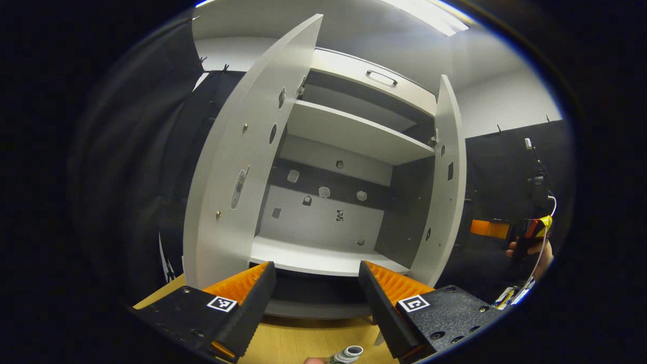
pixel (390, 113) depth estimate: 22.4 inches
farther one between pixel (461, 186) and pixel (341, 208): pixel (341, 208)
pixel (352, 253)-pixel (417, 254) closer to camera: pixel (417, 254)
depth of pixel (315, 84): 20.0 inches
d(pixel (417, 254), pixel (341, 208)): 13.8 inches
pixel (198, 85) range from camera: 25.2 inches
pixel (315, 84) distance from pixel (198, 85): 30.4 inches
